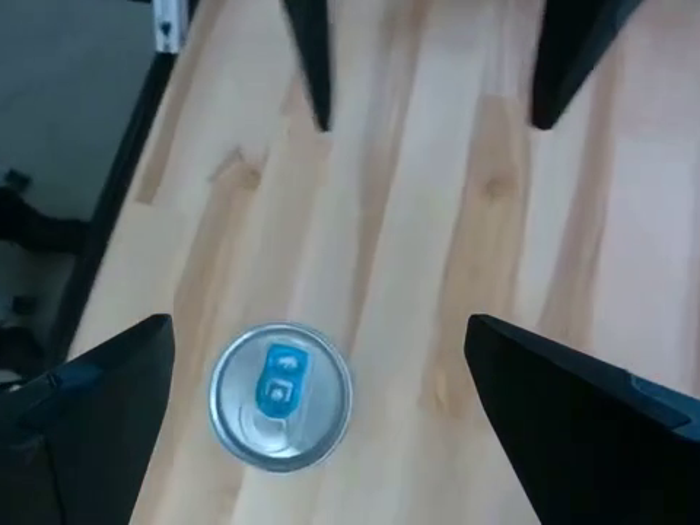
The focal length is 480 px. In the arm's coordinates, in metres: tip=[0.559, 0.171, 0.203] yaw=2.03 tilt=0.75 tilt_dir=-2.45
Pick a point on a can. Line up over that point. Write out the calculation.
Can: pixel (282, 378)
Spot straight below the gripper: (356, 376)
Error right in the image: about -0.026 m
Error up in the image: about -0.001 m
Image right, in the arm's axes = (cos(yaw), sin(yaw)) = (cos(2.03), sin(2.03)) = (-0.443, 0.896)
Image up, in the arm's axes = (-sin(yaw), cos(yaw)) = (-0.896, -0.443)
Move = error right * image right + error up * image up = -0.026 * (-0.443, 0.896) + (-0.001) * (-0.896, -0.443) = (0.012, -0.023) m
Target = tip + move = (0.559, 0.171) + (0.012, -0.023) = (0.571, 0.148) m
Distance to move = sqrt(0.012^2 + (-0.023)^2) = 0.026 m
Lined up already (within 0.02 m)? 0.026 >= 0.02, so no
